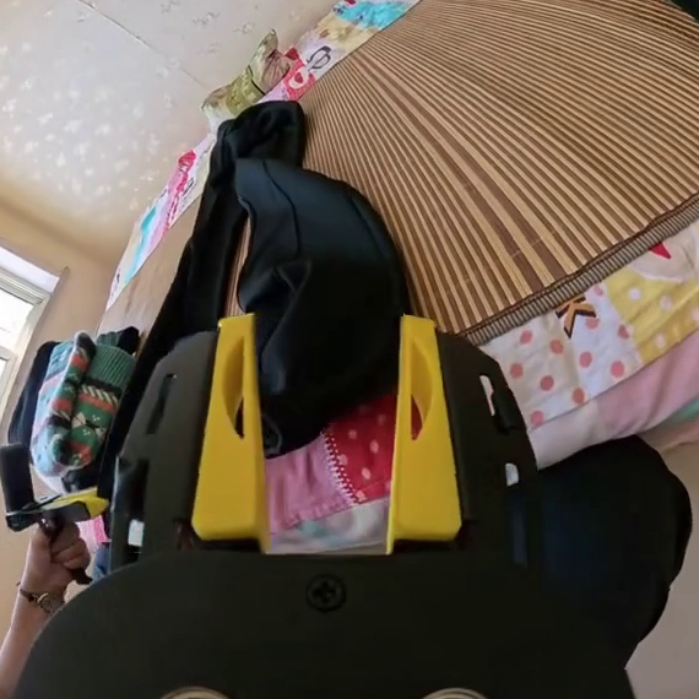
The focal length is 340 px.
Which of the point at [388, 41] and the point at [131, 276] is at the front, depth-wise?
A: the point at [388, 41] B: the point at [131, 276]
A

Estimate the distance between the camera and the point at [91, 259].
A: 330.0 in B: 153.6 in C: 71.5 in
C

From the camera, how far is the point at [628, 378]?
A: 15.6 in B: 6.4 in C: 24.4 in D: 10.0 in
B

Please verify whether the lens is less than 21 in from the point at [567, 81].
A: No B: Yes
B

